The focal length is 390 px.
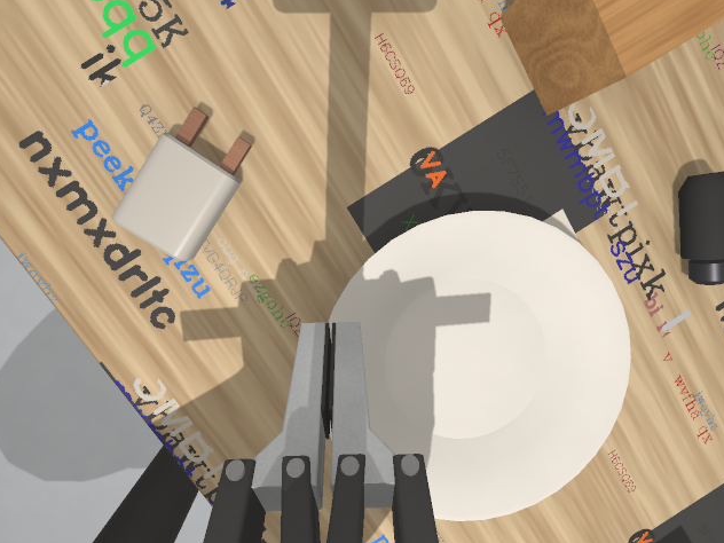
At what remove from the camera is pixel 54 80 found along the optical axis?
171mm

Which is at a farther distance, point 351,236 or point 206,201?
point 351,236

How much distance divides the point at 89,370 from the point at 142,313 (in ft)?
2.523

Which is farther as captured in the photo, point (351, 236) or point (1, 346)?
point (1, 346)

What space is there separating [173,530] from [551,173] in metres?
0.611

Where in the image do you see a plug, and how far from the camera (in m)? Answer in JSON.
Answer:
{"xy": [180, 191], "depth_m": 0.165}

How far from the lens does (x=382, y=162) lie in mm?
189

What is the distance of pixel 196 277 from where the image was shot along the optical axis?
0.187m

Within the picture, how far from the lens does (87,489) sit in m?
0.814

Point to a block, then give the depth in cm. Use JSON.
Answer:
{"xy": [599, 38], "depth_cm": 14.4}

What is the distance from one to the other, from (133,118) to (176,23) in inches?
1.84

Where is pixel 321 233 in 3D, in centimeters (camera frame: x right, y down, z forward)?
(-2.0, -1.9, 19.0)

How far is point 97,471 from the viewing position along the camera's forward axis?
0.812 meters

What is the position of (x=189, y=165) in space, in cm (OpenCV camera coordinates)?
(-7.3, -4.5, 16.4)

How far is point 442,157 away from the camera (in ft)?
0.627

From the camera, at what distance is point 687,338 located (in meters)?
0.217

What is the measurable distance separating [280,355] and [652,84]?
235 mm

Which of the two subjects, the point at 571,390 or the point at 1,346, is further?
the point at 1,346

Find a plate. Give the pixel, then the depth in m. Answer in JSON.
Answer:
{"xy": [489, 356], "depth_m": 0.202}

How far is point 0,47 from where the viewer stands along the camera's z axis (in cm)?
16.7
